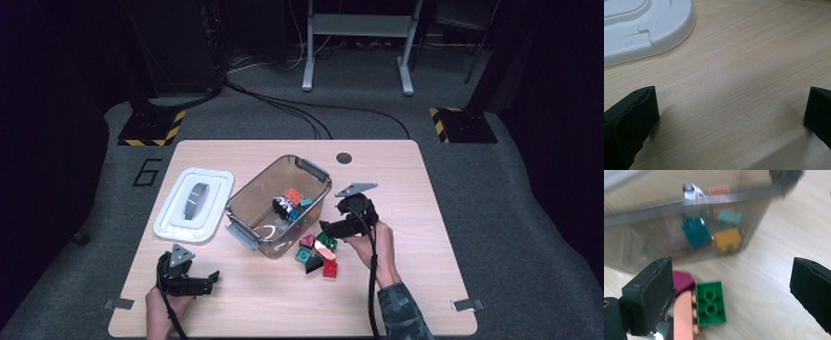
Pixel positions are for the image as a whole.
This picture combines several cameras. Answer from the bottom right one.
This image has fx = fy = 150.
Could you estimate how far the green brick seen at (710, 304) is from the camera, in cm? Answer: 17.8 cm.
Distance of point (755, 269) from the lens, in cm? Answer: About 21.9 cm from the camera.
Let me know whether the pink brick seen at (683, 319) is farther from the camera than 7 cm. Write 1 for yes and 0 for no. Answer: 1
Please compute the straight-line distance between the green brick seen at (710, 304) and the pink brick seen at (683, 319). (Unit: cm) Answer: Best guess: 3.4 cm.
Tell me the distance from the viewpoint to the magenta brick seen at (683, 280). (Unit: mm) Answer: Depth: 182 mm.
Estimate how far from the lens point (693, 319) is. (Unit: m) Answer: About 0.167 m.
